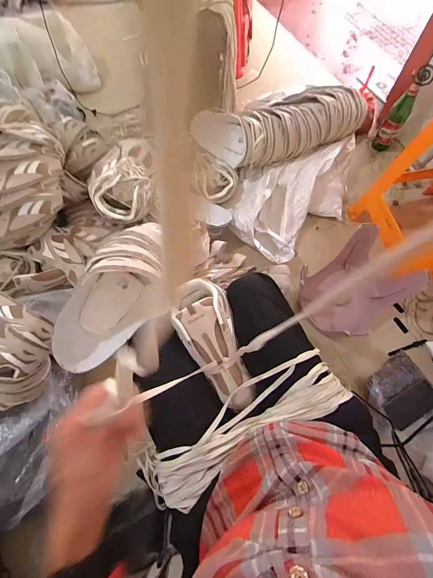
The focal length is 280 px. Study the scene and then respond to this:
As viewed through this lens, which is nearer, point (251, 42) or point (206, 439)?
point (206, 439)

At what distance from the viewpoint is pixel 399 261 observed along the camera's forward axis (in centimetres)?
95.1

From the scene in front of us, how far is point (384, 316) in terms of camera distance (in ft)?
3.202

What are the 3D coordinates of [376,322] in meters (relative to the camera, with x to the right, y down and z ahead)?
(0.560, 0.116, 0.985)

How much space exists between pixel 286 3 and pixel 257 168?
1374 millimetres

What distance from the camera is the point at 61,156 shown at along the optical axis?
791 mm

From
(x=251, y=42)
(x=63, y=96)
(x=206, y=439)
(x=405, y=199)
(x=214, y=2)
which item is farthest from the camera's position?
(x=251, y=42)

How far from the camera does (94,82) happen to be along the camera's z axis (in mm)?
1412

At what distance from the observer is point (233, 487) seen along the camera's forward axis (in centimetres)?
39.2

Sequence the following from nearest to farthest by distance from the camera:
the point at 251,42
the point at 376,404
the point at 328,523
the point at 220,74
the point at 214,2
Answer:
the point at 328,523 → the point at 376,404 → the point at 214,2 → the point at 220,74 → the point at 251,42

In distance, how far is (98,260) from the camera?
51.6 cm

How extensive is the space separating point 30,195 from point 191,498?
2.483 feet

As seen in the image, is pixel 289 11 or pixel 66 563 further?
pixel 289 11

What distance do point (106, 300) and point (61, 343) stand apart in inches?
4.42

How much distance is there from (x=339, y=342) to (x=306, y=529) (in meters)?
0.763

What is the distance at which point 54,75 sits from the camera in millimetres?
1281

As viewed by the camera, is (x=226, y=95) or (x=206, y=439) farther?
(x=226, y=95)

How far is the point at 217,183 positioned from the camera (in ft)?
3.339

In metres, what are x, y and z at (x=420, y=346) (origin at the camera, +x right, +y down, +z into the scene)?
(0.642, 0.182, 0.885)

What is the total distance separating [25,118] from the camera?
0.780 meters

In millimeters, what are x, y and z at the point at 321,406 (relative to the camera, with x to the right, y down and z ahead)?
(171, 191, 458)

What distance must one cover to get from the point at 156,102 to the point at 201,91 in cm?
21.9

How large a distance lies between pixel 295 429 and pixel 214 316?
8.79 inches
